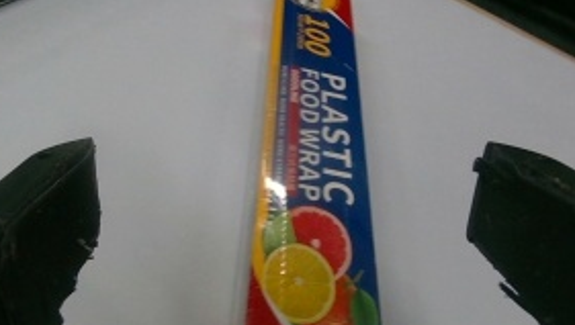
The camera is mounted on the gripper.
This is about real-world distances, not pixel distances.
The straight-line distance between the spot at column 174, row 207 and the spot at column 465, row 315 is 0.165 m.
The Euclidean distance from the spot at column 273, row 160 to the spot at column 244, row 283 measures 0.067 m.
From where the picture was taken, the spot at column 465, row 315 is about 0.249 m away.
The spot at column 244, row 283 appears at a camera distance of 0.229 m.
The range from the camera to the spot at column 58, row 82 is 0.273 m.
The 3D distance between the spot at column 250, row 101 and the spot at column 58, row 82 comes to 0.127 m.
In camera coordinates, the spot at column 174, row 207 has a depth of 0.244 m.
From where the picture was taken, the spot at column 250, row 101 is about 0.302 m away.
